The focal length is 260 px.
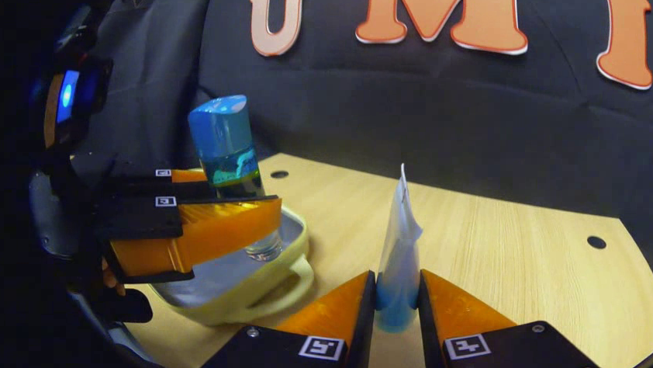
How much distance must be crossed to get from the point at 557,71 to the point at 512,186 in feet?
1.054

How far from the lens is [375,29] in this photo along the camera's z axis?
0.429 metres

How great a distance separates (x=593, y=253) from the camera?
0.832 ft

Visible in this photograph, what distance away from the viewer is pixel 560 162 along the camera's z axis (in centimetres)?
35.0

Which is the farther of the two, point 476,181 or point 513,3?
point 476,181

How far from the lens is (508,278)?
0.964ft

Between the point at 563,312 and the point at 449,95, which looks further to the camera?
the point at 449,95

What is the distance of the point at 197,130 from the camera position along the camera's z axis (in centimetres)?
17.1

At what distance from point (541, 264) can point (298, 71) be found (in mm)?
760

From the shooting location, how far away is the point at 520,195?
45.4cm

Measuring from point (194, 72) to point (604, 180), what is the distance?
1.396 meters

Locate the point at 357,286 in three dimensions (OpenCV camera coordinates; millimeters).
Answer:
(15, 67, 131)

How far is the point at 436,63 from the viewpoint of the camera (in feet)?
1.322

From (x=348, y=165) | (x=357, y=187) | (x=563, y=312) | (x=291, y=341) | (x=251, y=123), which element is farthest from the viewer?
(x=251, y=123)

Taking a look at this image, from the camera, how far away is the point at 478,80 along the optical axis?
373 millimetres

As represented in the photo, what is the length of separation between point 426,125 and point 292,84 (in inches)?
15.51

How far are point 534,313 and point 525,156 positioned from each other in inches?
14.62

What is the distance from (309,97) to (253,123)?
0.305 meters

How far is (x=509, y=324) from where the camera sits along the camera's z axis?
2.57 inches

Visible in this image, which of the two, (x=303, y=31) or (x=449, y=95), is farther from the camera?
(x=303, y=31)

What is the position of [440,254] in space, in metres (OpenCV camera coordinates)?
(0.191, 0.144, 0.382)

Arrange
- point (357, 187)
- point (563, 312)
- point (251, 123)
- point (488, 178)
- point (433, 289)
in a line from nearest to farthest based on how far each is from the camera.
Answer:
point (433, 289)
point (563, 312)
point (488, 178)
point (357, 187)
point (251, 123)

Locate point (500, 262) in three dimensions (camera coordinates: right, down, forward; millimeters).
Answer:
(286, 163, 330)
